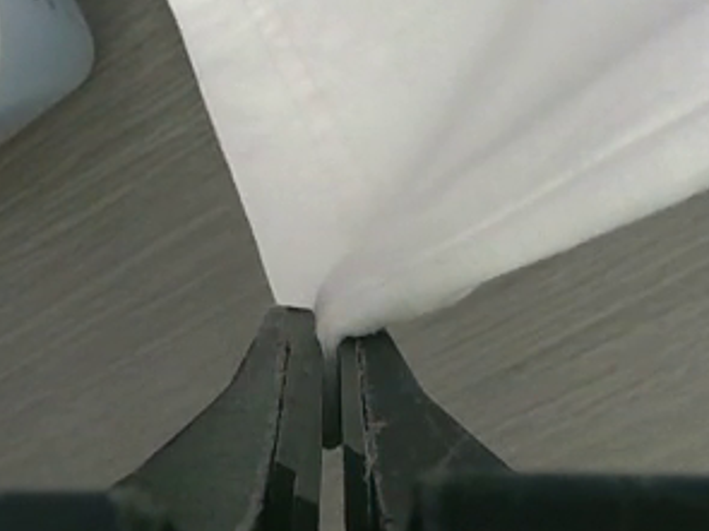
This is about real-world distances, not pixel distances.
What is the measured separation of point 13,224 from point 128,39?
0.092 m

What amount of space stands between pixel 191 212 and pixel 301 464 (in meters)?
0.271

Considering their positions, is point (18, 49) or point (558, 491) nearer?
point (558, 491)

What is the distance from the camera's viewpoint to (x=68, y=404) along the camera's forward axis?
0.381 metres

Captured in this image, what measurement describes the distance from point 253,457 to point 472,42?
0.193 m

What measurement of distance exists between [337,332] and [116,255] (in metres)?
0.252

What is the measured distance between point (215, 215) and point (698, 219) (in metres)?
0.167

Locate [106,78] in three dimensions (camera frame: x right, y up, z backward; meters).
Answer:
(-0.095, 0.072, -0.357)

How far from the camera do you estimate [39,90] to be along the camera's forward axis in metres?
0.312

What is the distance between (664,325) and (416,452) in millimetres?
225

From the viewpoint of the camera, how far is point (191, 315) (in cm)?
35.6

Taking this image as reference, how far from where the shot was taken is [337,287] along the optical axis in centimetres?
14.2

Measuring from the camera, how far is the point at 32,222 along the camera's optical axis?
37.8 centimetres

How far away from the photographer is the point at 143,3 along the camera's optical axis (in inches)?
13.68

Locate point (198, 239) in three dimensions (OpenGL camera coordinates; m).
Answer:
(-0.058, 0.010, -0.350)

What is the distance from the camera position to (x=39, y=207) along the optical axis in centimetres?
37.6

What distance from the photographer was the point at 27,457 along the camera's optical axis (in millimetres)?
392

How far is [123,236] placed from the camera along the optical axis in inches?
14.27

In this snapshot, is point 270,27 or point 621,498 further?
point 270,27

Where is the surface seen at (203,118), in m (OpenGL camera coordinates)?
(-0.056, 0.054, -0.344)
